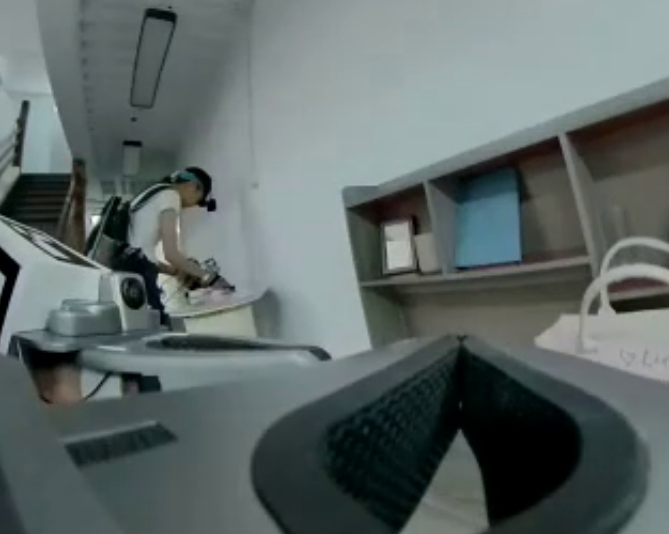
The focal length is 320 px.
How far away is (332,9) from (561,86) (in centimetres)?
103.6

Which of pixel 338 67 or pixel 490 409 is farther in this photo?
pixel 338 67

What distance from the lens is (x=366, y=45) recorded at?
929 millimetres

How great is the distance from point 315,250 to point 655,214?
3.879 ft

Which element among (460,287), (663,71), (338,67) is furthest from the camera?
(338,67)

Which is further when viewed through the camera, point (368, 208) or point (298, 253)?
point (298, 253)

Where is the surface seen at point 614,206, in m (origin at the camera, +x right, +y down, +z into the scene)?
(0.480, -0.085, 0.412)

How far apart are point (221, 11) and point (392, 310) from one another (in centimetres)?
234.3

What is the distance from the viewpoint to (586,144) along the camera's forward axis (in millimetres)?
438

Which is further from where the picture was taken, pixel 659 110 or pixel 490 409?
pixel 659 110

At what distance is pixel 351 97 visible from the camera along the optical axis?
1.029m

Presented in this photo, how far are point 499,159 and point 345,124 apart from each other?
0.680m

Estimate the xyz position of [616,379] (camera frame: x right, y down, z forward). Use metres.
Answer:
(0.068, 0.035, 0.062)

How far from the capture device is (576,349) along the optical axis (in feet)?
1.135

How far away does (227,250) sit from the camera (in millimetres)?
2441

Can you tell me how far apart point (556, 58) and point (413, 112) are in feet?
1.398

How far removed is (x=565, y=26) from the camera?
0.408m

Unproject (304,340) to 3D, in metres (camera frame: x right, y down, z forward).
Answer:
(-0.144, 0.341, 1.612)

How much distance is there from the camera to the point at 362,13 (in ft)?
3.042

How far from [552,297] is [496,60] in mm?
564

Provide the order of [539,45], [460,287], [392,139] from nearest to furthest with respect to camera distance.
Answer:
[539,45], [460,287], [392,139]

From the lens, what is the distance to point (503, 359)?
0.089 metres

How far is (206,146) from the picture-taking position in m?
2.762
